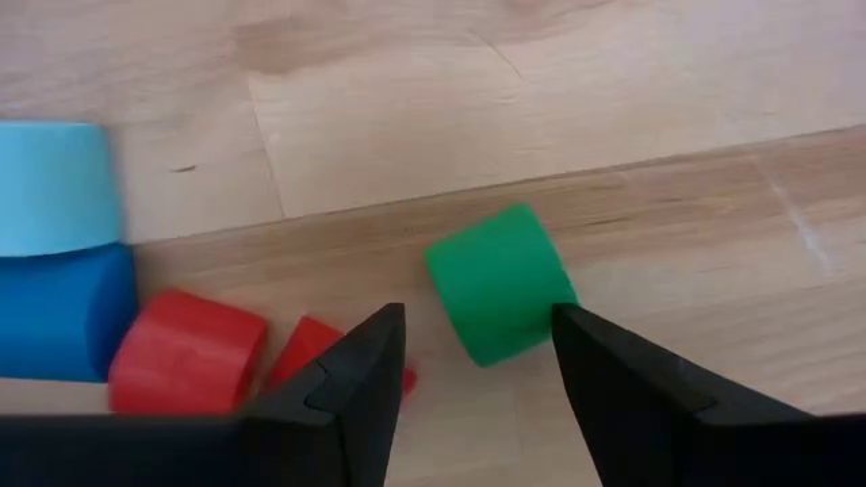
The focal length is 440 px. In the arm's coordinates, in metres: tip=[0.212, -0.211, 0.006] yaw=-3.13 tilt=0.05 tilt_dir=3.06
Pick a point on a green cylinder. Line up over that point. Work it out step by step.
Green cylinder: at (499, 283)
Going straight down, the gripper lands at: (477, 324)
Gap right in the image ~ 0.005 m
Gap up in the image ~ 0.012 m
Image right, in the arm's axes = (cos(yaw), sin(yaw)) = (cos(-3.13), sin(-3.13)) = (-1.000, -0.012)
Image up, in the arm's axes = (-sin(yaw), cos(yaw)) = (0.012, -1.000)
Move = gap right * image right + gap up * image up = 0.005 * (-1.000, -0.012) + 0.012 * (0.012, -1.000) = (-0.005, -0.012) m
Goal = tip + move = (0.212, -0.211) + (-0.005, -0.012) = (0.207, -0.223) m
Distance to move = sqrt((-0.005)**2 + (-0.012)**2) = 0.013 m
Lined up before moving (within 0.02 m)? 0.013 < 0.02, so yes
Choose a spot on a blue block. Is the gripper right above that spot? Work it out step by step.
Blue block: at (61, 310)
Going straight down, the gripper lands at: (477, 324)
Gap right in the image ~ -0.098 m
Gap up in the image ~ 0.008 m
Image right, in the arm's axes = (cos(yaw), sin(yaw)) = (cos(-3.13), sin(-3.13)) = (-1.000, -0.012)
Image up, in the arm's axes = (-sin(yaw), cos(yaw)) = (0.012, -1.000)
Move = gap right * image right + gap up * image up = -0.098 * (-1.000, -0.012) + 0.008 * (0.012, -1.000) = (0.098, -0.007) m
Goal = tip + move = (0.212, -0.211) + (0.098, -0.007) = (0.310, -0.218) m
Distance to move = sqrt(0.098**2 + (-0.007)**2) = 0.098 m
Lined up (within 0.02 m)? 0.098 >= 0.02, so no
